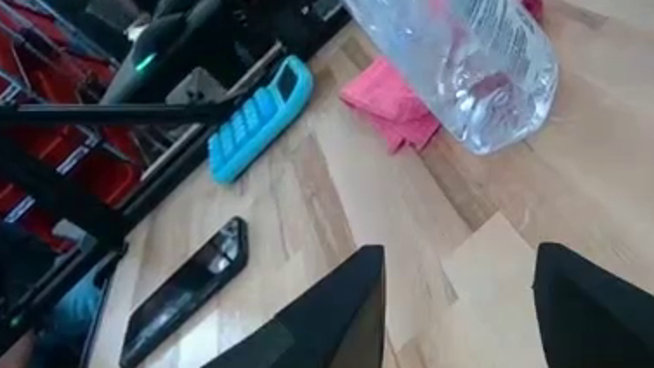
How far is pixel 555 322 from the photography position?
8.8 cm

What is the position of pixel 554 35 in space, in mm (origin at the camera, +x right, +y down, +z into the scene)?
(145, -95, 340)

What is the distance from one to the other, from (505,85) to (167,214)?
516 mm

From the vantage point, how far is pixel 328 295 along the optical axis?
0.080 m

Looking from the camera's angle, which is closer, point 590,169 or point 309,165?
point 590,169

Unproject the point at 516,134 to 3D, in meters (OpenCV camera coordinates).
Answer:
(0.106, -0.028, 0.304)

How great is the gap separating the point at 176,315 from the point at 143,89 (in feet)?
2.176

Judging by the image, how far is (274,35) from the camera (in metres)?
0.699

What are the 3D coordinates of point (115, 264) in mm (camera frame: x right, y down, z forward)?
(-257, 100, 743)

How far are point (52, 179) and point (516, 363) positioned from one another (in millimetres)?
678

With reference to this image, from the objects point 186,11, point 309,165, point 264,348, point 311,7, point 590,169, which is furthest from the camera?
point 186,11

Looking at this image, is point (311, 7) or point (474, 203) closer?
point (474, 203)

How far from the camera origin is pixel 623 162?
24.1cm

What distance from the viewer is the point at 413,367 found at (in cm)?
26.1

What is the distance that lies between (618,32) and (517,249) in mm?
146

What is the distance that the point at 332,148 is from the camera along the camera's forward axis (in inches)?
18.79

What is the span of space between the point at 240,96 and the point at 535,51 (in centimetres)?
51.1

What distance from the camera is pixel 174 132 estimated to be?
0.864 meters

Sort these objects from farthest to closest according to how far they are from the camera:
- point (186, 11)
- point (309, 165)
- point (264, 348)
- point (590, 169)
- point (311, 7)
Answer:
point (186, 11) > point (311, 7) > point (309, 165) > point (590, 169) > point (264, 348)

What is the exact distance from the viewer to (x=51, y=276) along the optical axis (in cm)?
84.0

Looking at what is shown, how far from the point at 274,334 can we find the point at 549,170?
23.7 cm

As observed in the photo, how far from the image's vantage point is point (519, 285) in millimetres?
244

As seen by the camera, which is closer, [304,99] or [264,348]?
[264,348]
